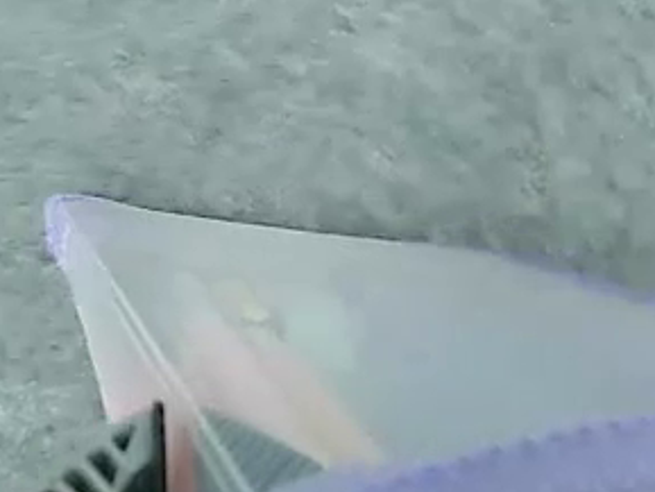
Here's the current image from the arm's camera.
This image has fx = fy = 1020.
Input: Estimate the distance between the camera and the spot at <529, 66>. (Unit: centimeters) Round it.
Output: 34
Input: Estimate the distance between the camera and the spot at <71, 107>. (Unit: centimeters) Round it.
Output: 30
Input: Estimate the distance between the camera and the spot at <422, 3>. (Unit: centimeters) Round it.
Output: 33
